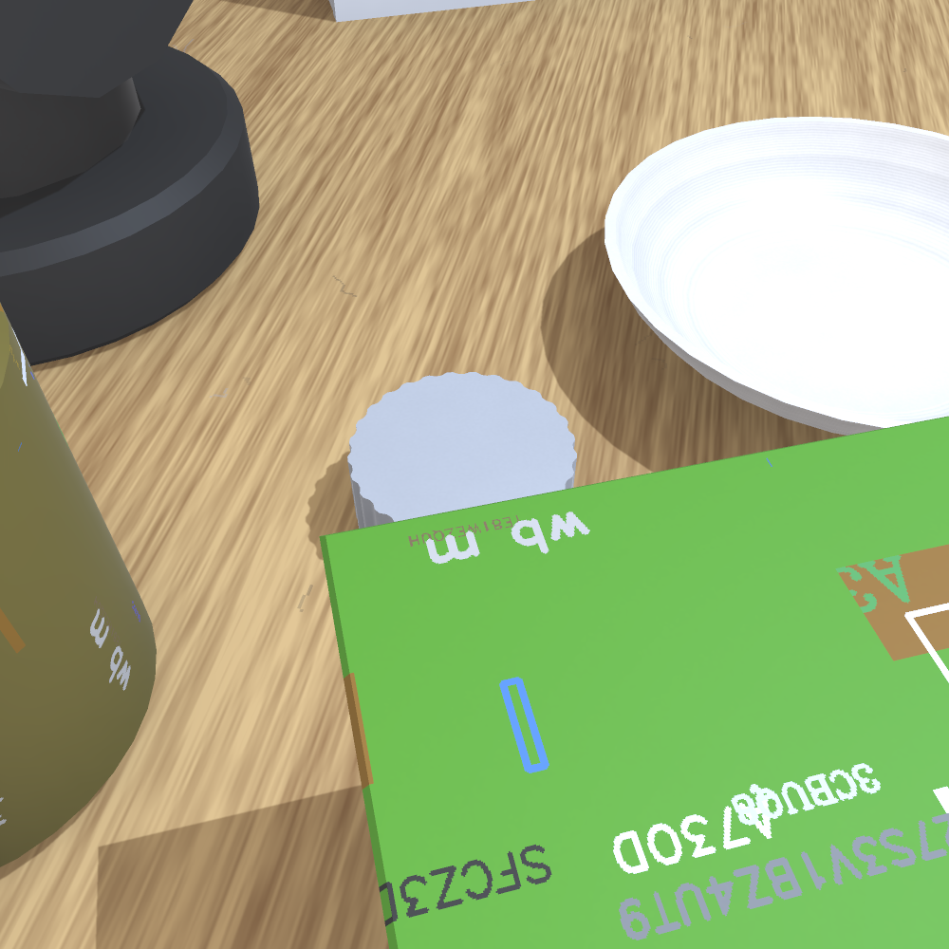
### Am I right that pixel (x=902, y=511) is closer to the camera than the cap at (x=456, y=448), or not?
Yes.

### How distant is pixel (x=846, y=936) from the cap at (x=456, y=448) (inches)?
Going straight from the cap at (x=456, y=448) to pixel (x=846, y=936) covers 5.2 inches.

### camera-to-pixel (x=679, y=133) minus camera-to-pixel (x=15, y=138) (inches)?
Pixel (x=679, y=133) sits deeper in the scene than pixel (x=15, y=138), by 4.0 inches.

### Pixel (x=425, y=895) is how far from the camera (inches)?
From where the picture was taken, pixel (x=425, y=895) is about 3.4 inches away.

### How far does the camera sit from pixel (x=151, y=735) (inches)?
The distance between the lens and pixel (x=151, y=735) is 7.0 inches.

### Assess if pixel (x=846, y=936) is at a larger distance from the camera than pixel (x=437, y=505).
No.

